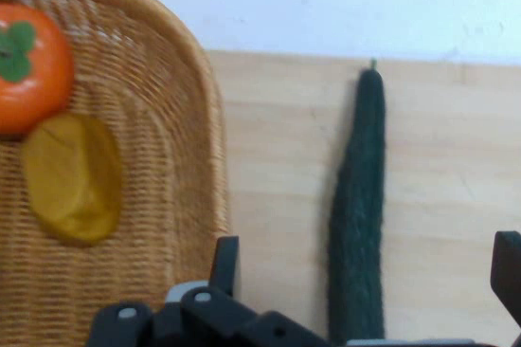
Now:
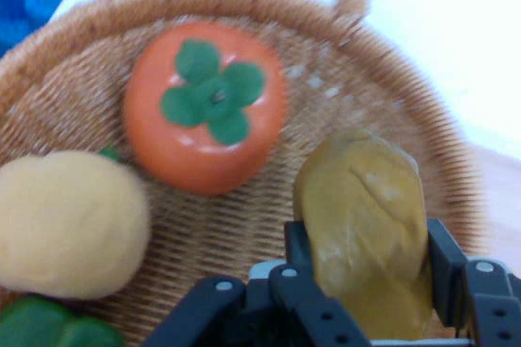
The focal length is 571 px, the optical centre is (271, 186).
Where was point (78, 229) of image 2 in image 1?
out of view
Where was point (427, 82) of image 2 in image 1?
[156, 2]
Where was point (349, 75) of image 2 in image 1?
[116, 20]
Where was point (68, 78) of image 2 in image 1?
out of view
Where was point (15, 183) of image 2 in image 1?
out of view
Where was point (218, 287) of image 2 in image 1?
on the gripper
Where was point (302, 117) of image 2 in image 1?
[102, 66]
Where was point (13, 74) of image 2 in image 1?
out of view
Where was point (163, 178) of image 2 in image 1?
out of view
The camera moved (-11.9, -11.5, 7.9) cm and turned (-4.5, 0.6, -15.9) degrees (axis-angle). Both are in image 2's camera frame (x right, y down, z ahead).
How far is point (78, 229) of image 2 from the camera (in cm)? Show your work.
Match in image 1: out of view, so can't triangulate
Estimated depth ~ 26.4 cm
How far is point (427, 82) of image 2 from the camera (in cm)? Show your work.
Match in image 1: (156, 2)
Lens distortion: small
With the camera's turn undone = (156, 2) rotated by (4.5, -0.6, 15.9) degrees = (209, -75)
Shift in x = 209 - 427 = -218 px
Pixels from centre = 209 - 271 = -62 px
Depth = (focal length * move right - pixels from centre * move ahead) / shift = (571 * (-11.9) - (-62) * 7.9) / (-218) = (-6794.9 - (-489.8)) / (-218) = -6305.1 / (-218) = 28.9 cm
